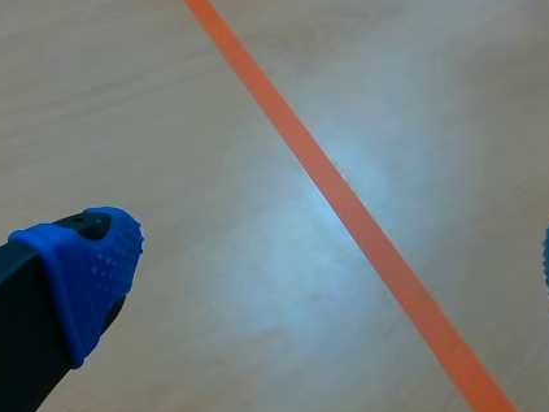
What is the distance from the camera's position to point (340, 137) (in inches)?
14.41

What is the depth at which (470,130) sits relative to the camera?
364 mm

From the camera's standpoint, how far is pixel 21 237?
88 millimetres

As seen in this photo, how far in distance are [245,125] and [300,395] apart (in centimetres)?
19.2

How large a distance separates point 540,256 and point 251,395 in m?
0.196

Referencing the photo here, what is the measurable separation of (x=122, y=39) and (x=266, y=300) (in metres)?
0.257

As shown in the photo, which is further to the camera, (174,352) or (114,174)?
(114,174)

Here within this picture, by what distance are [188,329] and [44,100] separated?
21.7 cm

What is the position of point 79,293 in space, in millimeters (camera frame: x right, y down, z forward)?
(-35, 16, 93)

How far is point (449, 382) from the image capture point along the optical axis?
27.6cm

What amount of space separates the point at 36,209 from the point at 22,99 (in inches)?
4.07

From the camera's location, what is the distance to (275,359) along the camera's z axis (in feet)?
0.944

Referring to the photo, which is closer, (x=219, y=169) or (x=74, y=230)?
(x=74, y=230)

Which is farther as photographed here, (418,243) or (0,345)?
(418,243)

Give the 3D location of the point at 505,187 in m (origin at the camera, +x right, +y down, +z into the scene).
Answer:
(0.157, -0.012, 0.338)

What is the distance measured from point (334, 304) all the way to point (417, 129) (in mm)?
148

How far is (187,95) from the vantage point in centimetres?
39.1

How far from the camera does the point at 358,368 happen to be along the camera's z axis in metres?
0.283

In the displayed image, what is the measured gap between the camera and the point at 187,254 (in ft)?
1.060

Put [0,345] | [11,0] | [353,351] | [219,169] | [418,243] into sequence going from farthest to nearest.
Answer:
[11,0] > [219,169] > [418,243] > [353,351] > [0,345]

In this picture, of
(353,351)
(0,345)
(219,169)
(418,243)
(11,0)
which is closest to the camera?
(0,345)

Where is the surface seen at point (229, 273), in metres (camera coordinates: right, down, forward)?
(-0.028, 0.041, 0.316)

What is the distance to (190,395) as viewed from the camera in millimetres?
280
